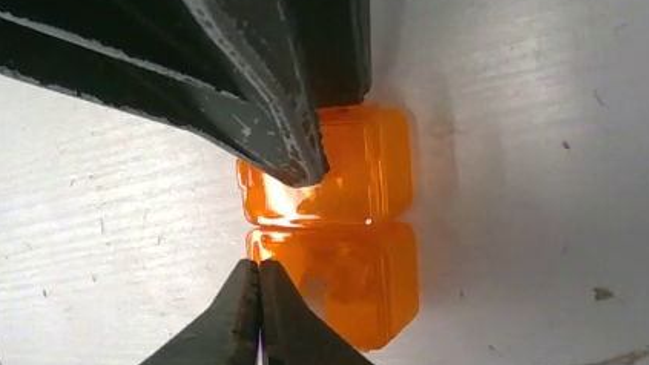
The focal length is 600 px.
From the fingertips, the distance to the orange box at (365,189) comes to 3.4 cm.
